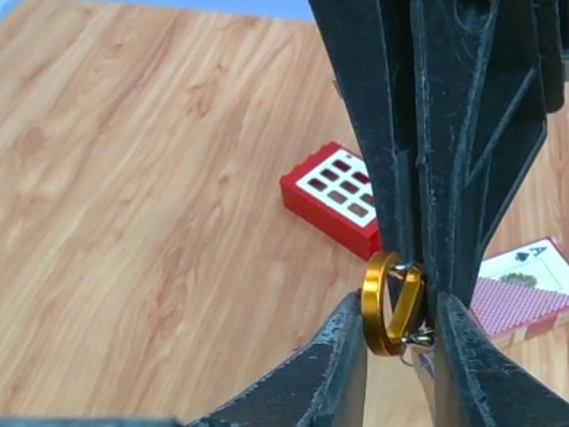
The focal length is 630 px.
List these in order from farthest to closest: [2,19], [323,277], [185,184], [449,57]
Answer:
1. [2,19]
2. [185,184]
3. [323,277]
4. [449,57]

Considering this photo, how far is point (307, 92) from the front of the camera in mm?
652

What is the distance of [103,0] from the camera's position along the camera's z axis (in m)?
0.809

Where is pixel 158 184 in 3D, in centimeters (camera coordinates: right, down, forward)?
(-10.6, -2.5, 58.6)

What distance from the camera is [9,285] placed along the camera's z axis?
52.9 cm

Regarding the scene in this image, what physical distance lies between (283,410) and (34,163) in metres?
0.588

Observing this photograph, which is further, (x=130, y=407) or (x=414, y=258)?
(x=130, y=407)

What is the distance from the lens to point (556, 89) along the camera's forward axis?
7.13 inches

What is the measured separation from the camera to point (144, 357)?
1.540ft

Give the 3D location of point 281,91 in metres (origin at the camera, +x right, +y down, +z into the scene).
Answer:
(0.000, -0.124, 0.659)

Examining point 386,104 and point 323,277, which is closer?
point 386,104

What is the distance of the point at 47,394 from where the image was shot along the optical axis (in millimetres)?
460

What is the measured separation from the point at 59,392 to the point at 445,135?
0.392 m

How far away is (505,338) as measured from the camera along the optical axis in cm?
42.3

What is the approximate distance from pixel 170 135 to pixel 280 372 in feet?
1.806

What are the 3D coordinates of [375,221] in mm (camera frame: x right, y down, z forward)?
(71, 6, 484)

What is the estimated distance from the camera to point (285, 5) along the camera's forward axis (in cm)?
81.2

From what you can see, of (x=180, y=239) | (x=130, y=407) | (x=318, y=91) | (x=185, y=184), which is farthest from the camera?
(x=318, y=91)

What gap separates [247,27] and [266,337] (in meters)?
0.411

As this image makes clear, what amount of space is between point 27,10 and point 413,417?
664 mm

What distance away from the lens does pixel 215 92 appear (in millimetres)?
667

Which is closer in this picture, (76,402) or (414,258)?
(414,258)

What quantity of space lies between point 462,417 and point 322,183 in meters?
0.445
